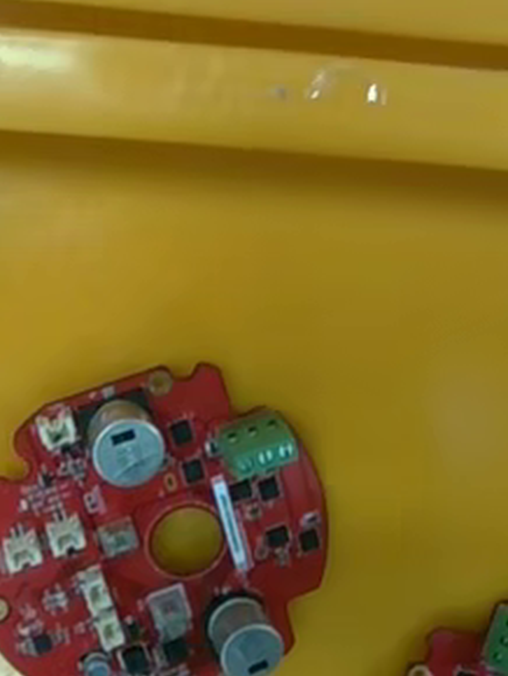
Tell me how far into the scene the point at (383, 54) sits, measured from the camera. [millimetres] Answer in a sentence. The camera is separated from the point at (383, 54) by 148 millimetres.
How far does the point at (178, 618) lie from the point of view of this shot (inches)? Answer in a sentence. Seen from the camera, the point at (178, 618) lies at a depth of 9.1 inches.
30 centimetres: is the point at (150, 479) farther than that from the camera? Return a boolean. false
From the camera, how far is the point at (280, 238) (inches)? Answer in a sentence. In camera coordinates, the point at (280, 238) has a depth of 8.6 inches.
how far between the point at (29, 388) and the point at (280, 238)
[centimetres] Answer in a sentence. distance from the point at (29, 388) to the point at (280, 238) is roughly 7.0 centimetres
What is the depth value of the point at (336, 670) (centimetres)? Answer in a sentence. Seen from the camera, the point at (336, 670) lies at a depth of 25.3 centimetres.
